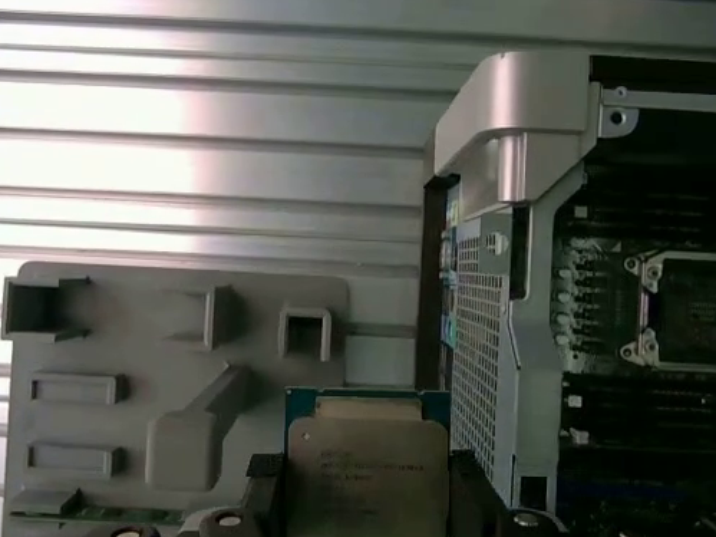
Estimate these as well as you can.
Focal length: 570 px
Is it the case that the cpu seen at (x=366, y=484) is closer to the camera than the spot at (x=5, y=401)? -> yep
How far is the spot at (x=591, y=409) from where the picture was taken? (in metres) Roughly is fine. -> 0.36
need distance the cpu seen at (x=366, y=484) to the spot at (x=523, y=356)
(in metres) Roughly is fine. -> 0.09
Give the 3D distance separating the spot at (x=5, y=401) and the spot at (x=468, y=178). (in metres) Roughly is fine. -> 0.33
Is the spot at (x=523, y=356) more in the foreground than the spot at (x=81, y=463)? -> yep
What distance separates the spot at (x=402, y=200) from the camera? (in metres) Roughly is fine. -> 0.38
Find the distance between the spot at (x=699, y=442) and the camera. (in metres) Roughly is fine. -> 0.37
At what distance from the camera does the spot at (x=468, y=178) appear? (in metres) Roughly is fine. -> 0.31
